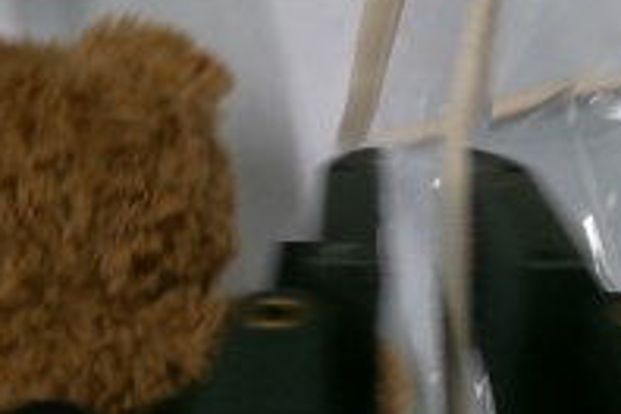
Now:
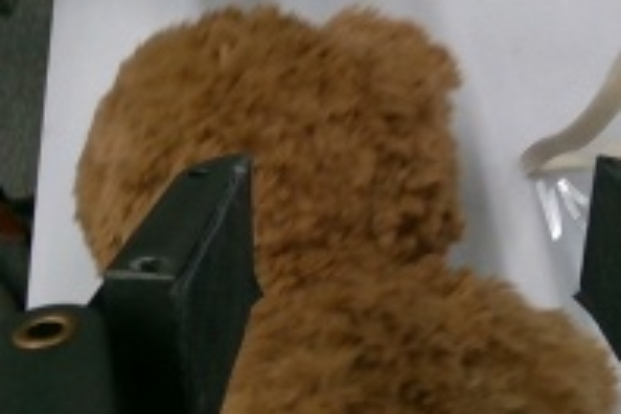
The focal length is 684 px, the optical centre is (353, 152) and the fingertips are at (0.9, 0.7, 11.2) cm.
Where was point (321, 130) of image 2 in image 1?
[24, 180]
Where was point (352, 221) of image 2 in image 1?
[71, 272]
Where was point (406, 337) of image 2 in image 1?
[114, 397]
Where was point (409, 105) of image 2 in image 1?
[144, 131]
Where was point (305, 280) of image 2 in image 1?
[7, 349]
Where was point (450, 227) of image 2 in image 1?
[211, 250]
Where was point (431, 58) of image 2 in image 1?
[185, 69]
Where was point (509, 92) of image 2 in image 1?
[329, 72]
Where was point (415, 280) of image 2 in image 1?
[146, 325]
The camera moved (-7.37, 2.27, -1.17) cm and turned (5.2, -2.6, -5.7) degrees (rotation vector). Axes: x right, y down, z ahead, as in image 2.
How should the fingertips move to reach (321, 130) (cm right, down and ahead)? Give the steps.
Match in image 1: (24, 180)
Lens distortion: small
With the camera's turn undone = (24, 180) rotated by (-5.2, 2.6, 5.7) degrees = (55, 210)
Shift in x = 55 - 321 = -266 px
Pixels from centre = 55 - 353 = -298 px
Depth = (focal length * move right - pixels from centre * move ahead) / shift = (684 * (-7.37) - (-298) * (-1.17)) / (-266) = (-5041.08 - 348.66) / (-266) = -5389.74 / (-266) = 20.3 cm
Right of the camera = (x - centre x) * depth / focal length = (321 - 353) * 20.3 / 684 = -0.9 cm
Down from the camera = (y - centre y) * depth / focal length = (130 - 152) * 20.3 / 684 = -0.7 cm
Offset = (right, down, depth) - fingertips = (-0.9, -0.7, 20.3) - (0.9, 0.7, 11.2) = (-1.8, -1.4, 9.1) cm
Would the fingertips close on that exact spot? no
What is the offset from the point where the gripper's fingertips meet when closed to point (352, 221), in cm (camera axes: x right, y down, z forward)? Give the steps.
Match in image 1: (71, 272)
Lens distortion: small
With the camera's turn undone = (71, 272) rotated by (-5.2, 2.6, 5.7) degrees = (88, 307)
Shift in x = 88 - 352 = -264 px
Pixels from centre = 88 - 353 = -265 px
Depth = (focal length * move right - pixels from centre * move ahead) / shift = (684 * (-7.37) - (-265) * (-1.17)) / (-264) = (-5041.08 - 310.05) / (-264) = -5351.13 / (-264) = 20.3 cm
Right of the camera = (x - centre x) * depth / focal length = (352 - 353) * 20.3 / 684 = 0.0 cm
Down from the camera = (y - centre y) * depth / focal length = (221 - 152) * 20.3 / 684 = 2.0 cm
Offset = (right, down, depth) - fingertips = (0.0, 2.0, 20.3) - (0.9, 0.7, 11.2) = (-0.9, 1.3, 9.1) cm
Would the fingertips close on that exact spot? no
